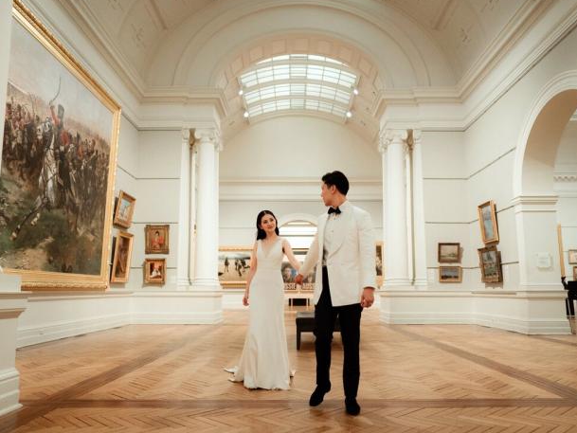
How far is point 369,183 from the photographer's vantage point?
937 inches

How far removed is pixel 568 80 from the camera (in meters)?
8.37

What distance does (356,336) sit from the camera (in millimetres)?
3779

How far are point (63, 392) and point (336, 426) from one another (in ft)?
8.69

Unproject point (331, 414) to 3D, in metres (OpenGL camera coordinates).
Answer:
(0.33, -1.53, -3.65)

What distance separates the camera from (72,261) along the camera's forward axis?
8.92m

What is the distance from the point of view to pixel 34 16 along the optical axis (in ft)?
24.6

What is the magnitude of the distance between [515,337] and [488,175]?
14.7 feet

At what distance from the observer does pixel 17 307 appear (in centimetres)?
373

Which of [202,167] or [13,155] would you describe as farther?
[202,167]

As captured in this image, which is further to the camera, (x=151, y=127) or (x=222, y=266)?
(x=222, y=266)

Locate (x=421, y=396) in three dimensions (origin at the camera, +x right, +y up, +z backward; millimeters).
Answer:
(1192, -1618, -4240)

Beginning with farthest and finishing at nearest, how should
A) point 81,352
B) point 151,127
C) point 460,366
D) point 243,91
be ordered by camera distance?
point 243,91 → point 151,127 → point 81,352 → point 460,366

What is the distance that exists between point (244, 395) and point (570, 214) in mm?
17850

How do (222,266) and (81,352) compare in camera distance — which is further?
(222,266)

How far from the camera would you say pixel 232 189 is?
2363 centimetres

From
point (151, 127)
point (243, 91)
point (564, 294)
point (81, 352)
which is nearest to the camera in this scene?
point (81, 352)

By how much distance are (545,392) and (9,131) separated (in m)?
7.46

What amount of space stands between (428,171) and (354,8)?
215 inches

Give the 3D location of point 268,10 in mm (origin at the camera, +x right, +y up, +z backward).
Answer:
(-606, 6270, -14412)

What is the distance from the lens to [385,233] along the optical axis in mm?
14051

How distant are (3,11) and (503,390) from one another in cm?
552

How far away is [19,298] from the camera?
12.4 feet
